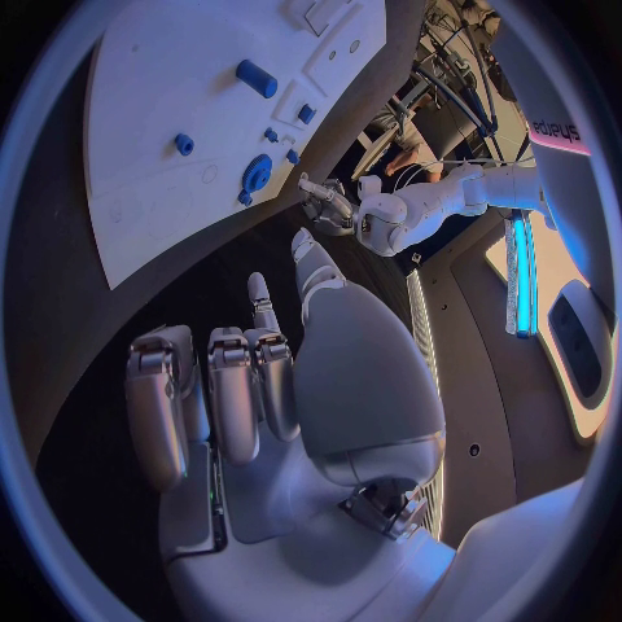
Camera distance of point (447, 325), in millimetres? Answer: 1533
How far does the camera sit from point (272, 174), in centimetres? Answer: 31.3
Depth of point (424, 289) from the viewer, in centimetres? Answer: 224.6
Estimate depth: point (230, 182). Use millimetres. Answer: 221
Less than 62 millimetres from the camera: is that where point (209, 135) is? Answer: No.
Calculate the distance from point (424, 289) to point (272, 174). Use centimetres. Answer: 265.9
